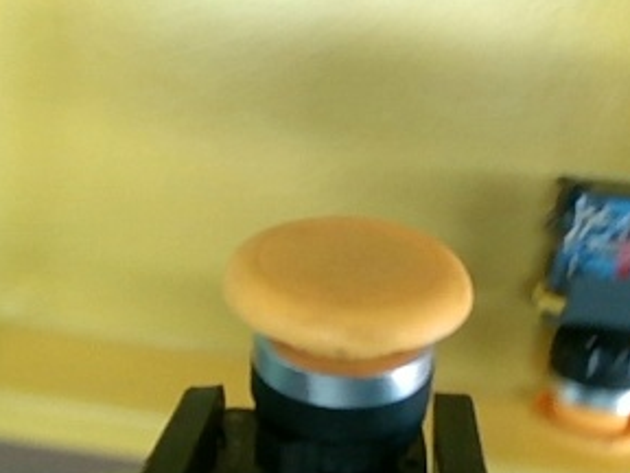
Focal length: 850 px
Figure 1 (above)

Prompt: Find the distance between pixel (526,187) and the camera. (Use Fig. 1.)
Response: 269 mm

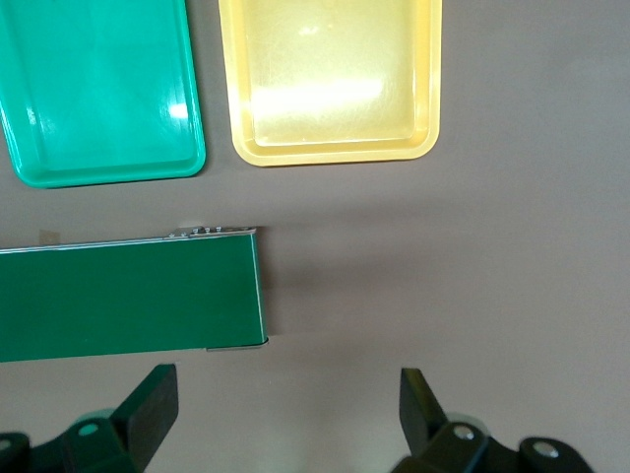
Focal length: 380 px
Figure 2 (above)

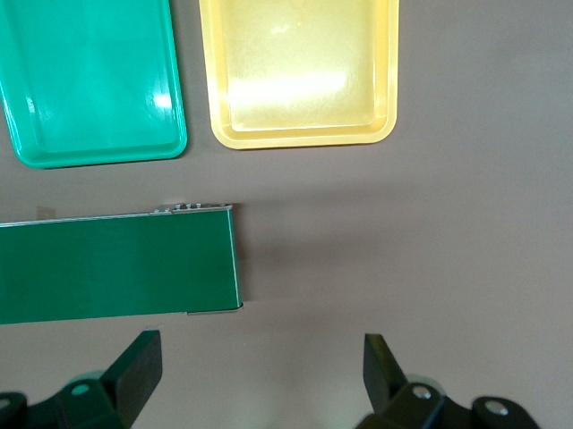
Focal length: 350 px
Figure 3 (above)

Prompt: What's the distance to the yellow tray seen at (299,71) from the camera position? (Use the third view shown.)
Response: 502 mm

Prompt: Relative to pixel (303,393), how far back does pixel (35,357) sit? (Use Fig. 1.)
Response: 148 mm

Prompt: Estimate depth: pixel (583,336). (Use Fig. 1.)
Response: 256 mm

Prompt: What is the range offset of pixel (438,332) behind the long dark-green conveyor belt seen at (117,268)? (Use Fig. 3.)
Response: 110 mm

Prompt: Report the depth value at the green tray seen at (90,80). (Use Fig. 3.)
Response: 502 mm

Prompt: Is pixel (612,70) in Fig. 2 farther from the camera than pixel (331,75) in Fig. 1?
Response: yes

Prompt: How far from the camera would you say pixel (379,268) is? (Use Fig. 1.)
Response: 140 mm

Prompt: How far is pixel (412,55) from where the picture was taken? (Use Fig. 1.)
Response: 258 mm

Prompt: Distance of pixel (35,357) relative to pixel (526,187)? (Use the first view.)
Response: 165 mm

